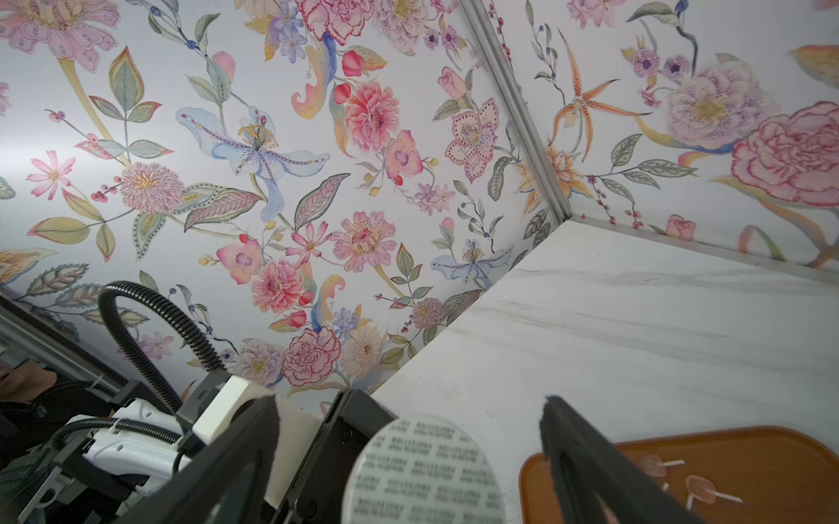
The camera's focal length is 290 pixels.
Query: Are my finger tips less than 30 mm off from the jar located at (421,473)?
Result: Yes.
